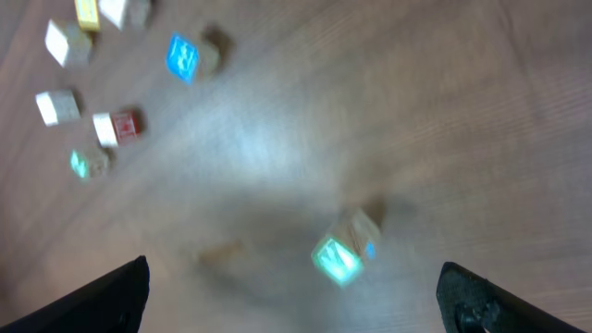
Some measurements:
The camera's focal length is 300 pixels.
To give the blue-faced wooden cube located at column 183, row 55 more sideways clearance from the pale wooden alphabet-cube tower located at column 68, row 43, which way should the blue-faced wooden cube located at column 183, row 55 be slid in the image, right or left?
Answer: Right.
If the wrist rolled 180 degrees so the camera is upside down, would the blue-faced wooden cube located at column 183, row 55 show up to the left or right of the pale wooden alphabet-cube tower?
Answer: Left.
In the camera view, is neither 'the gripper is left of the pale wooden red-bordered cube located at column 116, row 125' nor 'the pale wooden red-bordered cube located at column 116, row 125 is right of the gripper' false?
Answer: No.
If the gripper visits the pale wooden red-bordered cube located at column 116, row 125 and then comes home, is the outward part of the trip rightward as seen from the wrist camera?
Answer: No.
